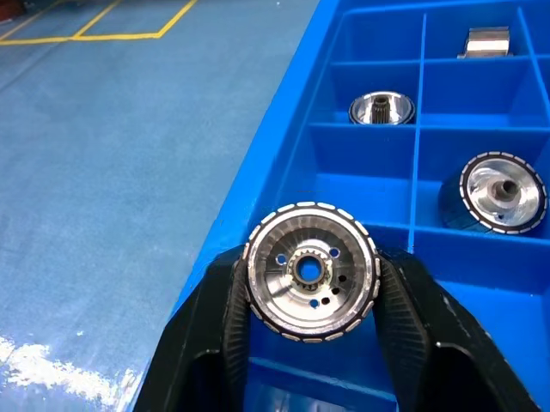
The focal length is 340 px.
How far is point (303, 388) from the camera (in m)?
0.101
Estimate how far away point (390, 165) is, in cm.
16.7
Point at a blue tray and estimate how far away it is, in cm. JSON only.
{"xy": [382, 173], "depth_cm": 17.3}
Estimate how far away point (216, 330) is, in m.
0.067
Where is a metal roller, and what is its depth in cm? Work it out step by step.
Position in the image: (310, 255)
Opposite edges: (303, 202), (321, 340)
Size in pixels = sqrt((321 - 303)^2 + (340 - 202)^2) = 139 px
Actual size: about 4.0 cm
Distance = focal length * actual size / size in pixels = 340 * 4.0 / 139 = 9.8 cm
